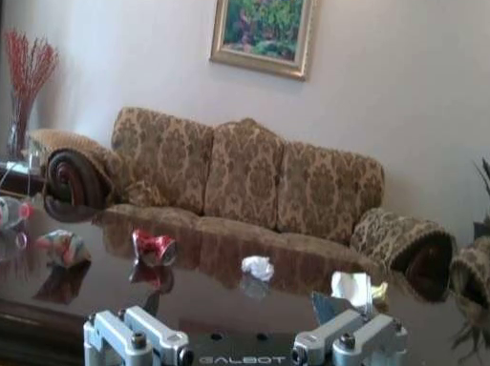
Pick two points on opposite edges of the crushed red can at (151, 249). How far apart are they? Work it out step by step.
Real size ≈ 10.6 cm
Endpoints: (133, 245), (176, 255)
Apparent size = √((176 − 133)² + (255 − 245)²) = 44 px
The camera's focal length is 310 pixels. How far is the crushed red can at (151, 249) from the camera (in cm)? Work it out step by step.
Depth = focal length × real size ÷ apparent size = 310 × 10.6 ÷ 44 = 74.7 cm
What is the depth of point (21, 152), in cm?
243.8
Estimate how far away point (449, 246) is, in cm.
159.8
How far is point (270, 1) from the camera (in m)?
2.486
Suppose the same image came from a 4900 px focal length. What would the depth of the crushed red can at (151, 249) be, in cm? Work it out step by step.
Depth = focal length × real size ÷ apparent size = 4900 × 10.6 ÷ 44 = 1180.5 cm
